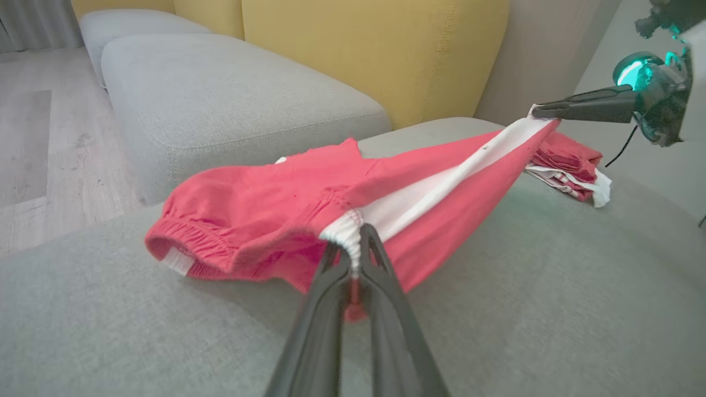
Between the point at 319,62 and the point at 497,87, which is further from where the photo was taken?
the point at 319,62

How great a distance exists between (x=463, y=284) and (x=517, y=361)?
2.37 inches

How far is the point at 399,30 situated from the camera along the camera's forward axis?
2.178 ft

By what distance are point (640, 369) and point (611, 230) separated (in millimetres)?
186

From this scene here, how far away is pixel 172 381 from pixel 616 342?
305 mm

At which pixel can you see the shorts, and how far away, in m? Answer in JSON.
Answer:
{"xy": [231, 204], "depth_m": 0.222}

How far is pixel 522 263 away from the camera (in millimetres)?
240

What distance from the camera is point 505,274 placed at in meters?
0.227

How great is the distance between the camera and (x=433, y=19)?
1.979 ft

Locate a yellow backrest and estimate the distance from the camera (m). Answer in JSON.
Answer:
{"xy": [375, 49], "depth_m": 0.732}

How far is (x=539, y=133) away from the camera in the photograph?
24.6 cm

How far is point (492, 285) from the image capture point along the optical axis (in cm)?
21.7

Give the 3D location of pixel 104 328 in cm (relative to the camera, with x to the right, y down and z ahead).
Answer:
(-15.3, 7.3, 15.9)

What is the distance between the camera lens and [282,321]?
17.5 cm

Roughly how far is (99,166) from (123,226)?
949 millimetres

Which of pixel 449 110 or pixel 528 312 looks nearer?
pixel 528 312

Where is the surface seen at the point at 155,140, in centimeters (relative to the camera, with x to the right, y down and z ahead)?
(-33.7, -11.9, 45.4)

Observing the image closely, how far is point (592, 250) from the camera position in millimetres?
274

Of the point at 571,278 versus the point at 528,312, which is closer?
the point at 528,312
